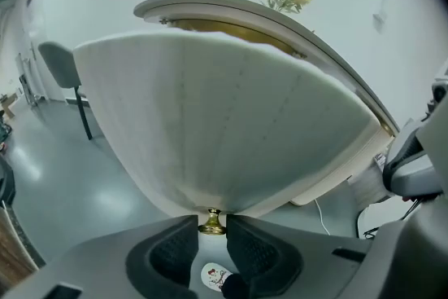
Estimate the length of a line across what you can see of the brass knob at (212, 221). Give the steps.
True size ≈ 1.9 cm
Endpoints: (212, 208), (212, 235)
Size in the image = 235 - 208 = 27 px
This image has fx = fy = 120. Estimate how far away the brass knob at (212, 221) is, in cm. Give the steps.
Distance from the camera = focal length · true size / size in the image = 120 · 1.9 / 27 = 8.4 cm
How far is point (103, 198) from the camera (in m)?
0.592
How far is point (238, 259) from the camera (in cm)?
6.3
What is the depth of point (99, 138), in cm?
87.3
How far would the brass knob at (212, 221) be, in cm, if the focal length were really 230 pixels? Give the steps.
Distance from the camera = focal length · true size / size in the image = 230 · 1.9 / 27 = 16.2 cm
